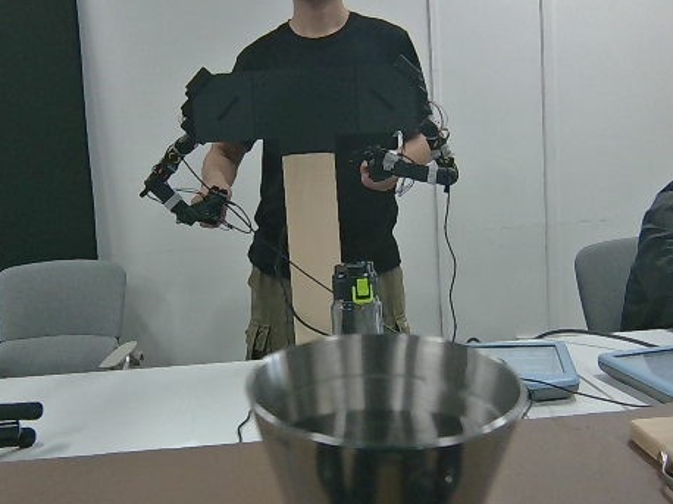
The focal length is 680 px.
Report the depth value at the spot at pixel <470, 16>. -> About 99.3 in.
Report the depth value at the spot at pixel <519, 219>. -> About 103.4 in.
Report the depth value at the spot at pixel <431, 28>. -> About 98.9 in.
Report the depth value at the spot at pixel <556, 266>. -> About 104.6 in.
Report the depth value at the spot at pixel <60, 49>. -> About 92.7 in.
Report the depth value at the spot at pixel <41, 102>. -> About 92.5 in.
